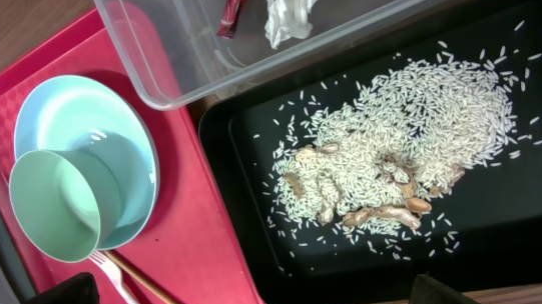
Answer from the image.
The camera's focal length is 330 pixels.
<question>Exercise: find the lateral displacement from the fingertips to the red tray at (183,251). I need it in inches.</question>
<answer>2.9 left</answer>
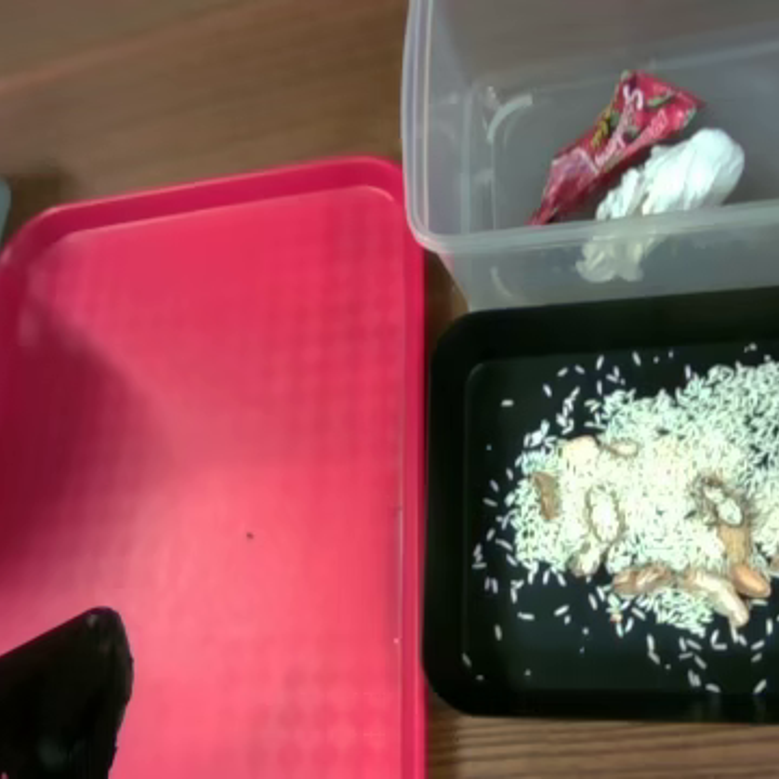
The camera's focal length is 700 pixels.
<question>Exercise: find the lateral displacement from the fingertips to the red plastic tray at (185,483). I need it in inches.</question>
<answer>6.3 left</answer>
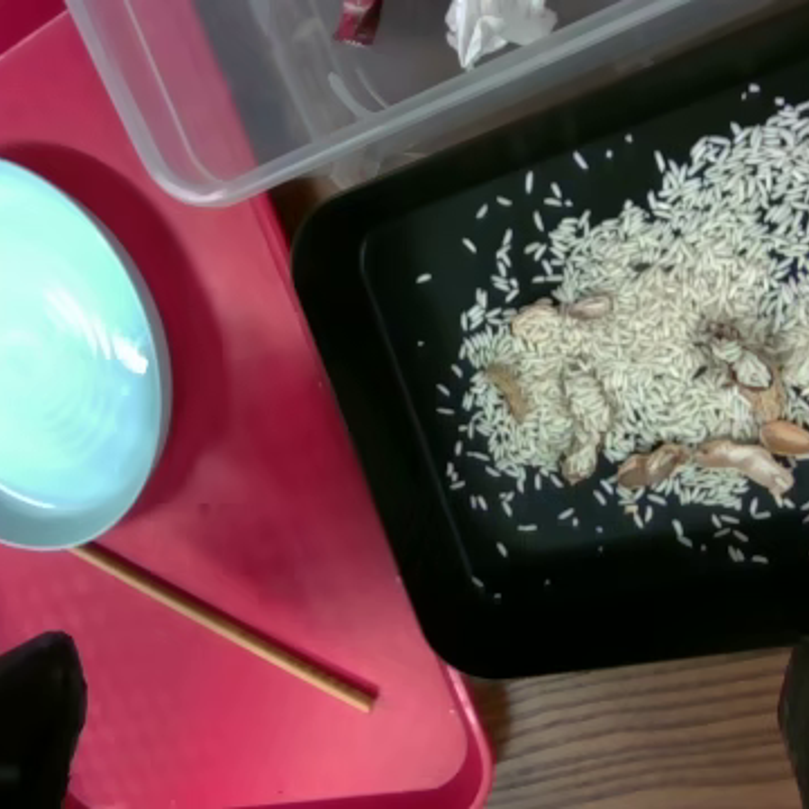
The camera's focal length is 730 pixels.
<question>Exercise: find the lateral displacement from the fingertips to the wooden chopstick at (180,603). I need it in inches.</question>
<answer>4.9 left</answer>
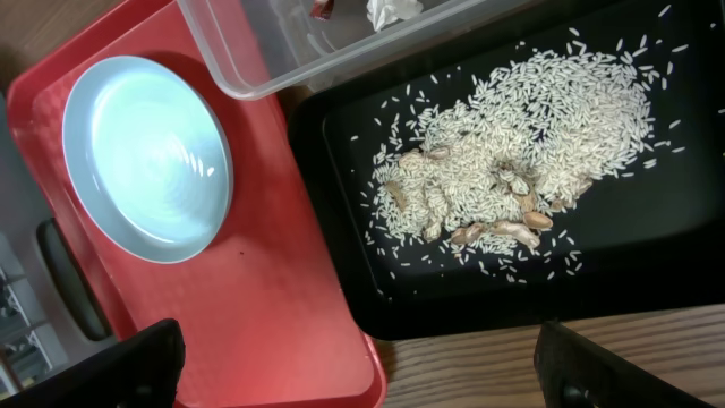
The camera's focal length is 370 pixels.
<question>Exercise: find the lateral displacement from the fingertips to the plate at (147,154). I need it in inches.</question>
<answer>7.8 left</answer>
